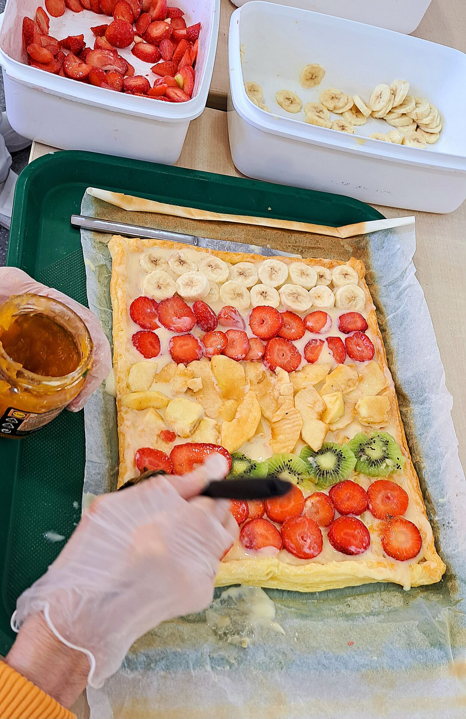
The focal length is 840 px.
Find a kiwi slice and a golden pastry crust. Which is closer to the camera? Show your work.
Kiwi slice: pixel (377, 454), depth ≈ 74.8 cm
Golden pastry crust: pixel (278, 566), depth ≈ 67.7 cm
Depths: 67.7 < 74.8
Closer: golden pastry crust
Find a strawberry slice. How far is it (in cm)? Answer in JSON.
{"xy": [195, 456], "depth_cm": 69.8}
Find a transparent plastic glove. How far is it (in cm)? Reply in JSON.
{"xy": [134, 565], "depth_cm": 53.4}
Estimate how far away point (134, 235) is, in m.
0.812
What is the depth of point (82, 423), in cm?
71.0
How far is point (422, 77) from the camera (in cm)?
94.4
